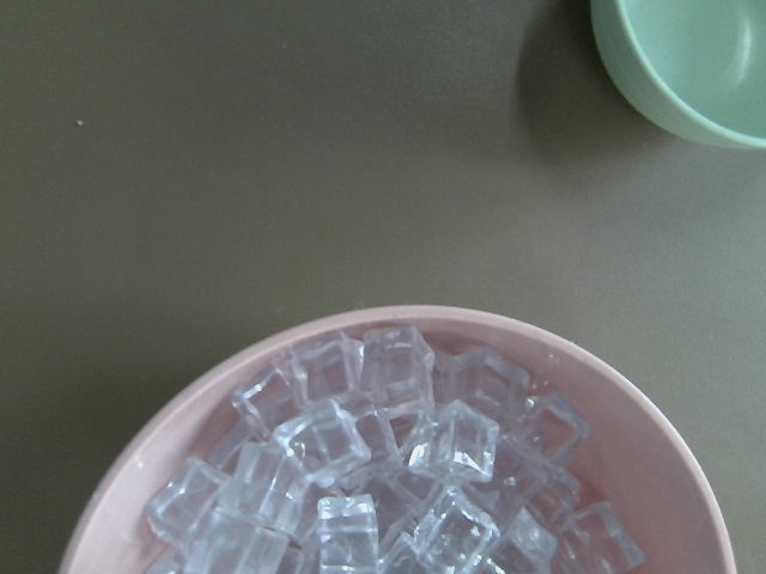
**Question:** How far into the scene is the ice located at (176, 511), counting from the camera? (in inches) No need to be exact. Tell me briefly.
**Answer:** The distance from the camera to the ice located at (176, 511) is 7 in.

